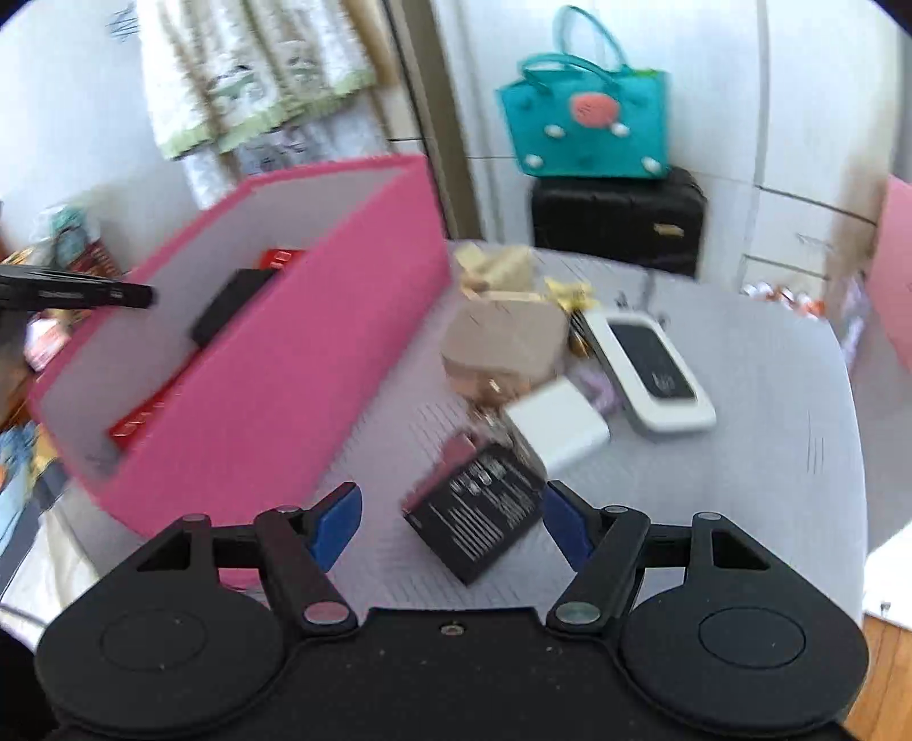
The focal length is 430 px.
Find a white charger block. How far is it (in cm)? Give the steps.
Pixel: (552, 426)
Edges: (517, 450), (587, 402)
Span in the image = √((587 - 517)² + (450 - 402)²) = 85 px
Real span ≈ 4.4 cm
Depth = focal length × real span / span in the image = 430 × 4.4 / 85 = 22.3 cm
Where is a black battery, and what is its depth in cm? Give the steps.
Pixel: (483, 508)
Edges: (433, 551), (527, 467)
Span in the image = √((527 - 433)² + (551 - 467)²) = 126 px
Real span ≈ 6.3 cm
Depth = focal length × real span / span in the image = 430 × 6.3 / 126 = 21.5 cm
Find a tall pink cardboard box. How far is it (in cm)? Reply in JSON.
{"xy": [248, 433], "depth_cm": 17.9}
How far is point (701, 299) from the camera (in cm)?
27.2
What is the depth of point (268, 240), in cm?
39.2
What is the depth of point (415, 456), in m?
0.238
